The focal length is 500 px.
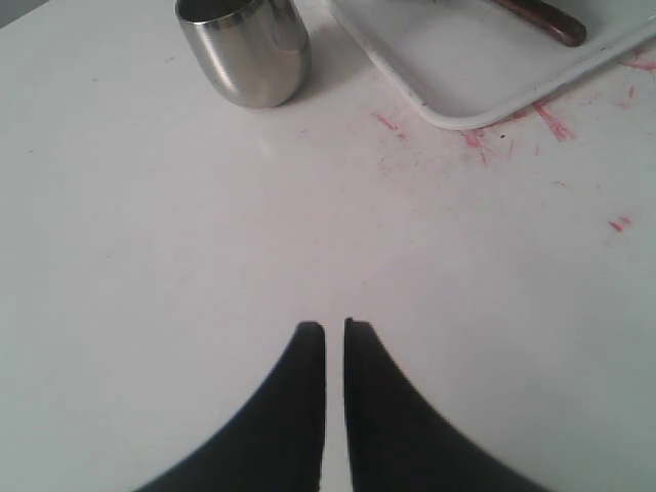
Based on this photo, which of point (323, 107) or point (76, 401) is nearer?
point (76, 401)

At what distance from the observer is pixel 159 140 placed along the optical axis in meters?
0.48

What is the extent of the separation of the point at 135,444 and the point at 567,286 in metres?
0.27

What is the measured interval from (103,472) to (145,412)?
37 mm

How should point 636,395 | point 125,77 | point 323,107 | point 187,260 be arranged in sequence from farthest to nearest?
point 125,77
point 323,107
point 187,260
point 636,395

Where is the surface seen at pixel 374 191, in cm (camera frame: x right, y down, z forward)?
(3.6, -2.4, 37.8)

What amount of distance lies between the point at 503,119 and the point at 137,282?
0.30 m

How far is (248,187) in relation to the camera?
0.41 m

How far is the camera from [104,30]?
0.66m

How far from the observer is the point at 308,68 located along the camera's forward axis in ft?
1.48

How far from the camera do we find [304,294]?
0.34 m

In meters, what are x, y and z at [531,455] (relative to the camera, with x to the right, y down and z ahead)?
(0.097, 0.110, 0.241)

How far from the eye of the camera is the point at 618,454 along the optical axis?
9.15 inches

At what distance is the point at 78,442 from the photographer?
12.12 inches

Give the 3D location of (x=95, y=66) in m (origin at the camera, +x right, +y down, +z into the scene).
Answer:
(-0.273, -0.186, 0.603)

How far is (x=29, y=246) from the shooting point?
43.7cm

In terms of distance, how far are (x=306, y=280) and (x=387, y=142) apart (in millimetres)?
135

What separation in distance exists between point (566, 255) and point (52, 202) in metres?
0.43

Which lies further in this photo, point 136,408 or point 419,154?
point 419,154

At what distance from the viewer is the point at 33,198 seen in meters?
0.48

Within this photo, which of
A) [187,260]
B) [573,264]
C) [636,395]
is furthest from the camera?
[187,260]

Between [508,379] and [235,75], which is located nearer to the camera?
[508,379]

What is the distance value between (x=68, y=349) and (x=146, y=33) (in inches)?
16.41
